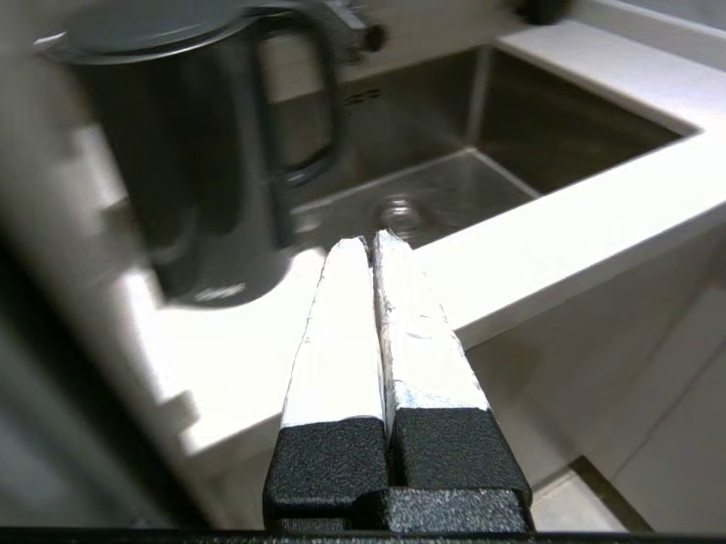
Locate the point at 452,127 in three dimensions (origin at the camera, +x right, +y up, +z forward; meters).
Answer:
(0.168, 0.274, 0.954)

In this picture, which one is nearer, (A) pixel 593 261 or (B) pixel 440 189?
(A) pixel 593 261

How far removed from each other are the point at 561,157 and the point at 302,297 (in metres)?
0.581

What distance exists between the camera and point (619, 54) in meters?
0.785

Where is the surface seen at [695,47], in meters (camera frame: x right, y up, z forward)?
(0.482, 0.328, 0.758)

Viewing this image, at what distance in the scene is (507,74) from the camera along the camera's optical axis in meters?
0.871

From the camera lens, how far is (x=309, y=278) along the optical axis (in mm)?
460

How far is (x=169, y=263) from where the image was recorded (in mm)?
397

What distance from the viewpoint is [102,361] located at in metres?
0.274

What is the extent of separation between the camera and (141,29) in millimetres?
292

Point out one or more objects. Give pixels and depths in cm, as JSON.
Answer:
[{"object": "kettle", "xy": [195, 151], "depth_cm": 33.1}]

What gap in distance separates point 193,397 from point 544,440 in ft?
2.163

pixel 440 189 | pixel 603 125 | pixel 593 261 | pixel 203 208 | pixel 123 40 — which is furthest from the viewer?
pixel 440 189

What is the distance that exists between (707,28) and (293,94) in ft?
1.983

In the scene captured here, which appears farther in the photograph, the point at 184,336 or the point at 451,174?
the point at 451,174

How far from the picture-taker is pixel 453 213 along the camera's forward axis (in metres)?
0.881

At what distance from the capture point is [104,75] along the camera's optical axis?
0.286 meters

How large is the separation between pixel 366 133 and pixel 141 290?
559 millimetres
